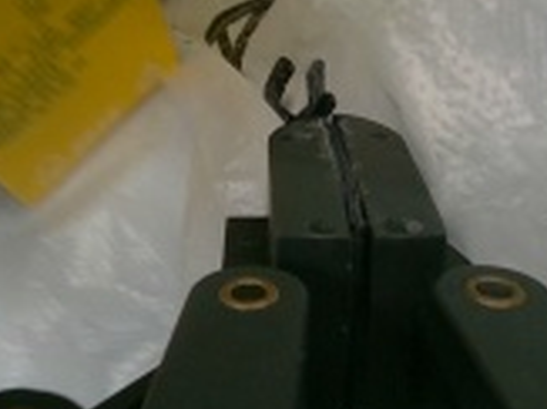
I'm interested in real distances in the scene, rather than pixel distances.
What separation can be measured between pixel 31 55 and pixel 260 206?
1.82 inches

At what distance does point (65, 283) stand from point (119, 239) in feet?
0.04

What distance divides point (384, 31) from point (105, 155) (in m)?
0.06

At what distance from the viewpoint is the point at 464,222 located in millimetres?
138

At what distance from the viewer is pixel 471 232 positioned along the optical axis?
5.41 inches

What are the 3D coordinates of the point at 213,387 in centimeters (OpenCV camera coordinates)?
(-0.5, 1.5, 6.1)

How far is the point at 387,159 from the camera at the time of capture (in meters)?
0.10

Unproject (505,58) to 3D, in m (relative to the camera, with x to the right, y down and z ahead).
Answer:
(0.049, -0.031, 0.151)

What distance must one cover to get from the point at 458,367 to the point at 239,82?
0.305 feet

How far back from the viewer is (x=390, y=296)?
0.264ft

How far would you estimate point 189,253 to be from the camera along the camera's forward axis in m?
0.13

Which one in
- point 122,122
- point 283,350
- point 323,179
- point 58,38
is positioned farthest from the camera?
point 122,122

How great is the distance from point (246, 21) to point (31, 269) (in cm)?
6.8

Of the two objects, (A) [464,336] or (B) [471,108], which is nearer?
(A) [464,336]

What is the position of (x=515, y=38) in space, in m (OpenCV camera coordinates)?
(0.052, -0.036, 0.154)

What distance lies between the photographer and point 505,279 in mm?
76

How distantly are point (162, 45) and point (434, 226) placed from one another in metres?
0.08

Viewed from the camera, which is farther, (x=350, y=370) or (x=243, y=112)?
(x=243, y=112)

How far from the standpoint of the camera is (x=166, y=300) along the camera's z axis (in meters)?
0.12

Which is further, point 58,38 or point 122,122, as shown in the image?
point 122,122

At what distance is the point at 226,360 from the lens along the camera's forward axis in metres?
0.07

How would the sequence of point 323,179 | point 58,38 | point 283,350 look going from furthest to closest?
1. point 58,38
2. point 323,179
3. point 283,350

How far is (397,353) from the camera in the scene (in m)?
0.08
